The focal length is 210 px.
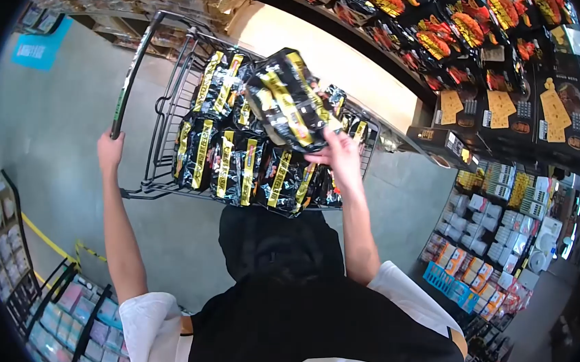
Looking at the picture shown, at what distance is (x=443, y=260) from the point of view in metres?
1.66

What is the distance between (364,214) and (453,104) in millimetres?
601

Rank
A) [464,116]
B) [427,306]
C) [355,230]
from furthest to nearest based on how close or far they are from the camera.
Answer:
[464,116]
[355,230]
[427,306]

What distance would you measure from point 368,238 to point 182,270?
1.22m

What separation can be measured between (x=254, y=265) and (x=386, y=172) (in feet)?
4.80

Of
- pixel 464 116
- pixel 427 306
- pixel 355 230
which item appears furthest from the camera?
pixel 464 116

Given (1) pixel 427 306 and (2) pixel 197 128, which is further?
(2) pixel 197 128

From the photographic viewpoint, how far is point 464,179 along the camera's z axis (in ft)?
5.82

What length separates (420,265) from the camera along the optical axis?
198.3 centimetres

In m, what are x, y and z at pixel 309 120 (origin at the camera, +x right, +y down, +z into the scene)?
(0.036, -0.115, 0.388)

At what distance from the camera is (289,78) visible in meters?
0.36

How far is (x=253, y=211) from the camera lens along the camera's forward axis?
0.61 m

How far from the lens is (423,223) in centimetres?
189.4

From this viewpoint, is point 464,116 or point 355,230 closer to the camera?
point 355,230

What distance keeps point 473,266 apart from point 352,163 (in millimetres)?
2078

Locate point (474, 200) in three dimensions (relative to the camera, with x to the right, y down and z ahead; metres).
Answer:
(1.913, 0.226, 1.571)

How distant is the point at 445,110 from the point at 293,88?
62.5cm

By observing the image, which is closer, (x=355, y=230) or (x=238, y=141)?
(x=355, y=230)

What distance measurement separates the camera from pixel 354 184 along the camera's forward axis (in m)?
0.38

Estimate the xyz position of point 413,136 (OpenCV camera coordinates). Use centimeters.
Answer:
(50.6, -17.9, 74.8)

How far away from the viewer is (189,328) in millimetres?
231

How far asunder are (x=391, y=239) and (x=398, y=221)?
0.650 feet

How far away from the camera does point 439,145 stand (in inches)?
24.63
